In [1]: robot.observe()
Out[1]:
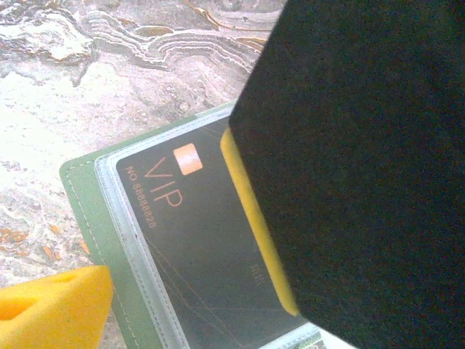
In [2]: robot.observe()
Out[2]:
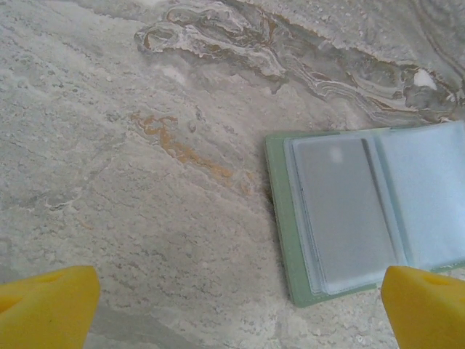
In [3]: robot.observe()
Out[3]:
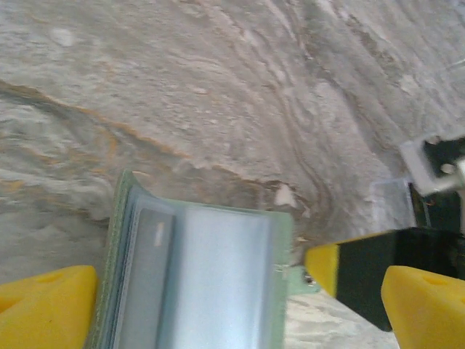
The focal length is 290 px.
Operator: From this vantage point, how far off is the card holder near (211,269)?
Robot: 15.8 centimetres
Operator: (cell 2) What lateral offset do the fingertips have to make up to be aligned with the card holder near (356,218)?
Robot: 7.4 centimetres right
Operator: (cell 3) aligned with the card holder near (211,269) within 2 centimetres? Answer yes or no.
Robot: No
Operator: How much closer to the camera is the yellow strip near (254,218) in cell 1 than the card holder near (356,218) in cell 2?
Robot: 12.8 centimetres
